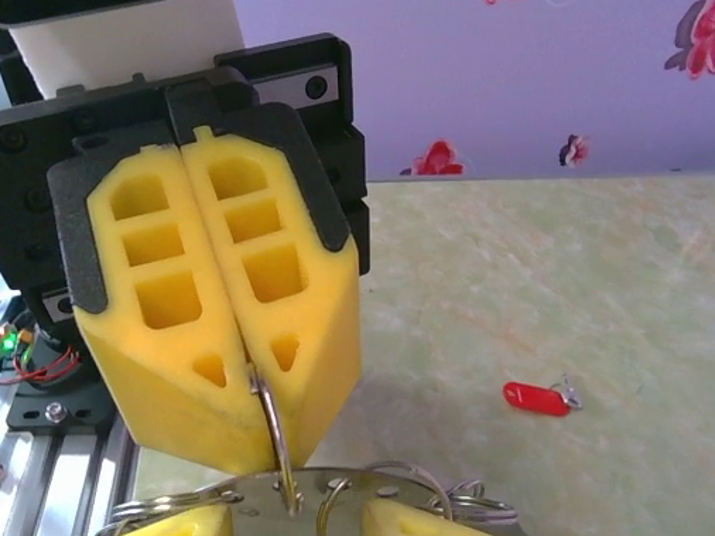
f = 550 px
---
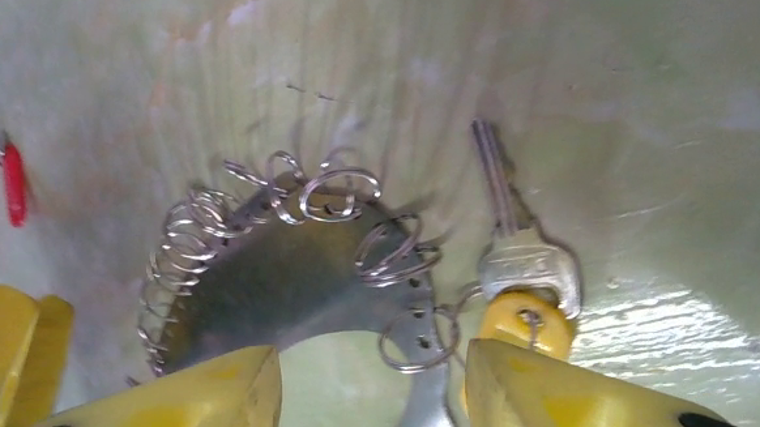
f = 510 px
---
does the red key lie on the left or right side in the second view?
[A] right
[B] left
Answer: [B]
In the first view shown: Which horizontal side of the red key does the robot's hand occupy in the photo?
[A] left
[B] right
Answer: [A]
